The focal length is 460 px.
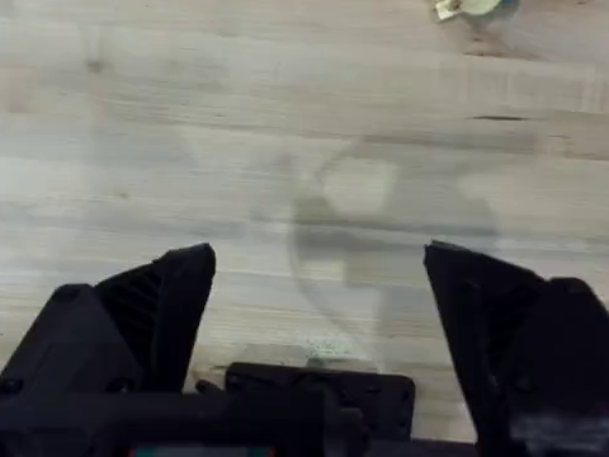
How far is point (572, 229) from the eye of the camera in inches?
18.36

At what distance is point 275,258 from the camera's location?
19.08 inches

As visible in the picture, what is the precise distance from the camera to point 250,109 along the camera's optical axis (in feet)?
1.526

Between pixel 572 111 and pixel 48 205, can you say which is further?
pixel 48 205

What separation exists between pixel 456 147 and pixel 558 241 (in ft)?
0.473

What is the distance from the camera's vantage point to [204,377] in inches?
19.92

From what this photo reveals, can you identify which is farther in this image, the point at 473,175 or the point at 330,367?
the point at 330,367

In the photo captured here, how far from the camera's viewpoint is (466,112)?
1.495 feet

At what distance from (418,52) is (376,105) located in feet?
0.213

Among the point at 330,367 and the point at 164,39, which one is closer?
the point at 164,39

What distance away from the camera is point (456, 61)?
450mm

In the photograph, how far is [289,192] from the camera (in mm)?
475

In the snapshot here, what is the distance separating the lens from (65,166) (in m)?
0.481

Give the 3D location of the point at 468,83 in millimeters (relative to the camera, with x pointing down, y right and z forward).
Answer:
(-144, 162, 452)

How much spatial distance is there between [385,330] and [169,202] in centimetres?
26.2

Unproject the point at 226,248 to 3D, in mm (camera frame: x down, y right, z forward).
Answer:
(20, -81, 485)

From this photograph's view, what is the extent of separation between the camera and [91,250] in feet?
1.615

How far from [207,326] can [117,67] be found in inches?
11.02

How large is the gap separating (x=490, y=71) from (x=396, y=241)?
19.2 centimetres

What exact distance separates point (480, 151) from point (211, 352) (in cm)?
34.9

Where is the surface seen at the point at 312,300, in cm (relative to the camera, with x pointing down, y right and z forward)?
(7.5, 0.9, 48.9)
